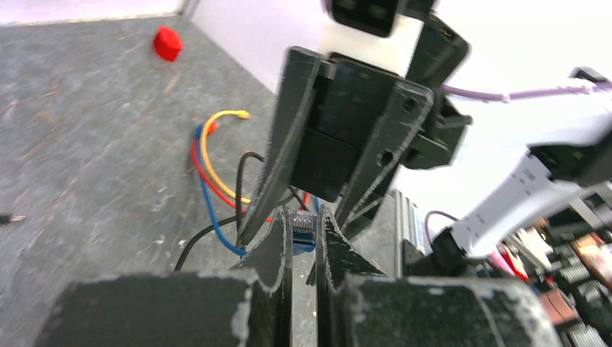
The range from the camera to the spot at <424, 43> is 0.24 m.
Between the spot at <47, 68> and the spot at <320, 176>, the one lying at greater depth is the spot at <47, 68>.
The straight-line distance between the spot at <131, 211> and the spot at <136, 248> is 0.05 m.
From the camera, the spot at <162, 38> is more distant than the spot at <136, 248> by 0.23 m.
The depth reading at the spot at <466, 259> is 0.54 m.
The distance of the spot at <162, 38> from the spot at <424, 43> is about 0.50 m.
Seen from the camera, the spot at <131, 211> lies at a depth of 0.35 m.
